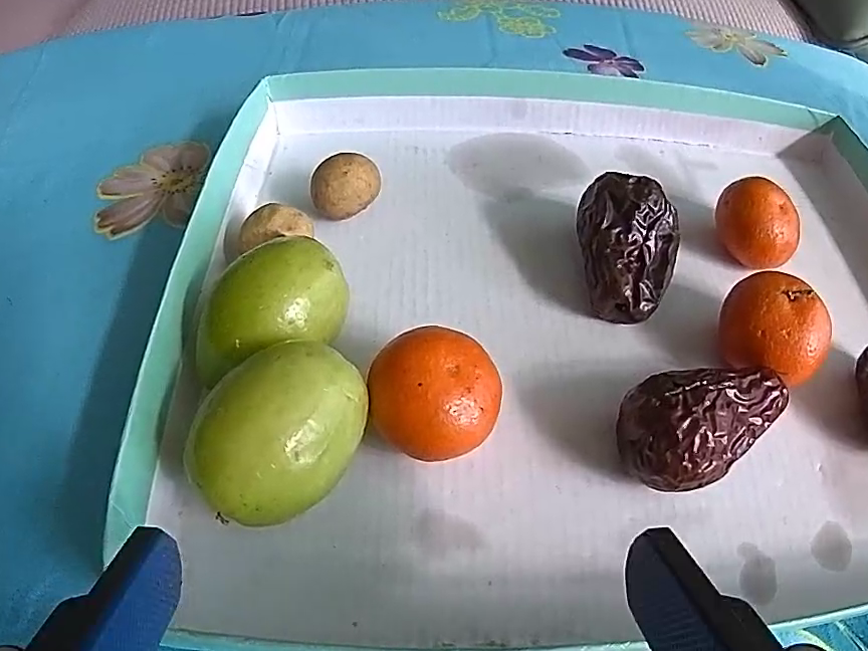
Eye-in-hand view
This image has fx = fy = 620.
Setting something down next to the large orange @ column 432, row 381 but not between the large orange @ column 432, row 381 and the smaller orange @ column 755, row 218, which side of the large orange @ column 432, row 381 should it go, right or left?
left
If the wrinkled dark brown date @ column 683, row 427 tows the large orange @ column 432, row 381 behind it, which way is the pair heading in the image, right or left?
right
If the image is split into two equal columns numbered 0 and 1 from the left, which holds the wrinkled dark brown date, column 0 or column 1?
column 1
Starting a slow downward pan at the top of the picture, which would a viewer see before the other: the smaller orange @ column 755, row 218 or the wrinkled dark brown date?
the smaller orange
